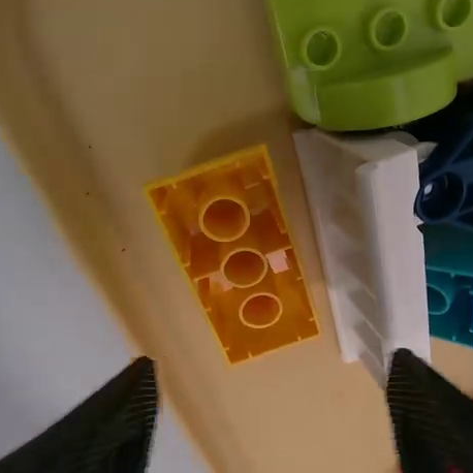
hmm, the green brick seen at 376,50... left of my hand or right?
My answer: right.
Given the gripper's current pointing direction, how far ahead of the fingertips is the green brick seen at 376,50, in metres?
Approximately 0.034 metres.
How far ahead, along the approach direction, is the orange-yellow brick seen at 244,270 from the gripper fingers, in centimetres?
Roughly 3.3 centimetres ahead of the tips.
